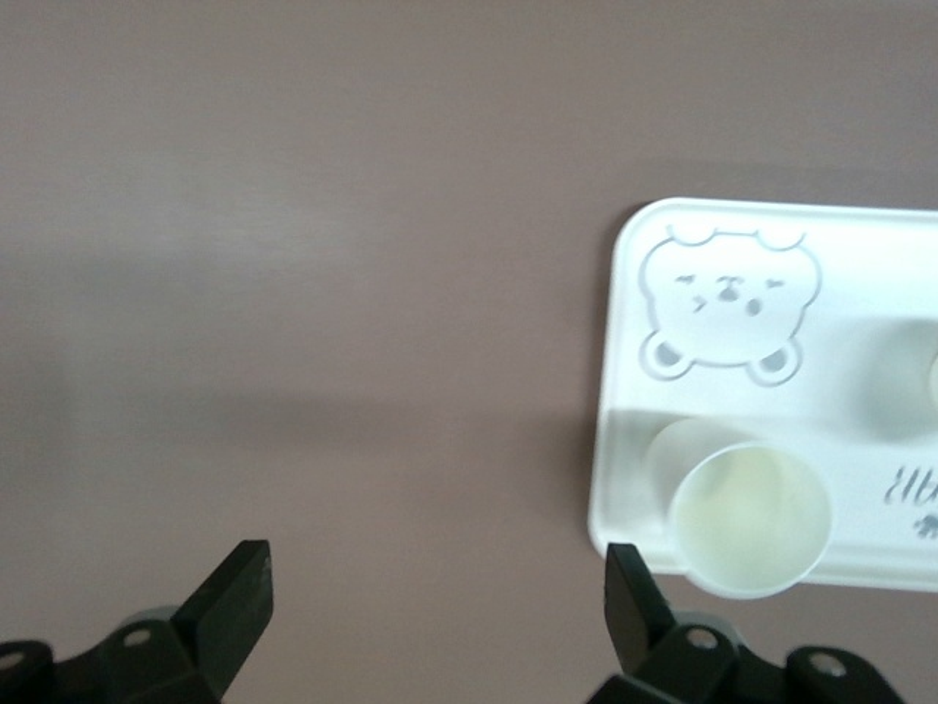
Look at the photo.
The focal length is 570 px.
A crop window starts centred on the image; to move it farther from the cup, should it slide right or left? left
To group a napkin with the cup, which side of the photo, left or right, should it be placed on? right
